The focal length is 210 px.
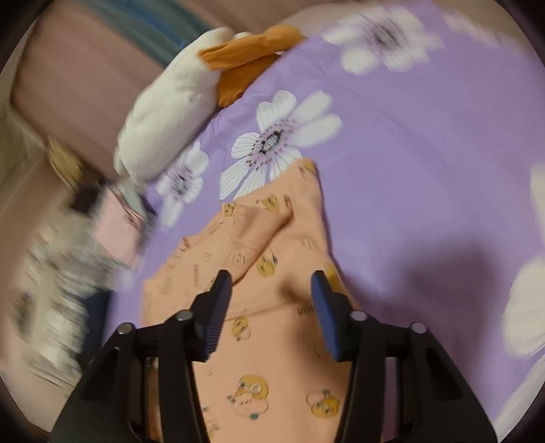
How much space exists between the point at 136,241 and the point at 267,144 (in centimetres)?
47.9

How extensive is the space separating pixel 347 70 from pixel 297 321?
38.8cm

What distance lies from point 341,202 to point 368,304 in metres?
0.094

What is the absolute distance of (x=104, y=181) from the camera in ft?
3.895

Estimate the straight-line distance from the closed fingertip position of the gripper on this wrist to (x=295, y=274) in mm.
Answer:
50

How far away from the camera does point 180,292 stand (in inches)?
10.61

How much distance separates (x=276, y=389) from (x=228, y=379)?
0.195 ft

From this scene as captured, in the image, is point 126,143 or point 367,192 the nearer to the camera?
point 367,192

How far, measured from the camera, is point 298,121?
299mm

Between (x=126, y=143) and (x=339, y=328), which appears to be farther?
(x=126, y=143)

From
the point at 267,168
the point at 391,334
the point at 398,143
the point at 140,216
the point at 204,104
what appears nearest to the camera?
the point at 391,334

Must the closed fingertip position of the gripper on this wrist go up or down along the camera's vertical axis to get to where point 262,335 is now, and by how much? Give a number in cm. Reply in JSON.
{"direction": "down", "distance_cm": 6.3}

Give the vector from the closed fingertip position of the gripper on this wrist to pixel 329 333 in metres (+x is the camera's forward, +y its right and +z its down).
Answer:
(-0.052, 0.023, 0.011)

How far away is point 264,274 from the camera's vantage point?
0.648ft

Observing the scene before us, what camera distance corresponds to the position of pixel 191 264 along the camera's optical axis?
29.1 cm

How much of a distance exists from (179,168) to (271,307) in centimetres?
45.3

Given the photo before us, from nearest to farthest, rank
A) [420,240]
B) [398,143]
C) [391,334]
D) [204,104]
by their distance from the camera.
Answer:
1. [391,334]
2. [420,240]
3. [398,143]
4. [204,104]

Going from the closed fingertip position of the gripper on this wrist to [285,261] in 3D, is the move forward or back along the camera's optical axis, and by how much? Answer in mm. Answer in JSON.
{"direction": "forward", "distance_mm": 59}

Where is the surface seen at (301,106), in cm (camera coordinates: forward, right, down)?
(31.7, 5.0, -20.0)

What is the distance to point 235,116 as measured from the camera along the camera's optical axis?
0.392 metres

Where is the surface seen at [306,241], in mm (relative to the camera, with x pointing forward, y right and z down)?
(184, 30, 17)

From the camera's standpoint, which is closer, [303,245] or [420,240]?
[420,240]

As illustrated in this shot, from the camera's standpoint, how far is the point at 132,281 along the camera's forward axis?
508 mm

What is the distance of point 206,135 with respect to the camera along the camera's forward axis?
0.431m

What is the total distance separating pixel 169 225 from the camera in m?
0.457

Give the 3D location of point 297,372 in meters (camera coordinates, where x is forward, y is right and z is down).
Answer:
(0.128, 0.019, 0.114)

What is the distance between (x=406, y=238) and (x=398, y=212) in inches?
0.90
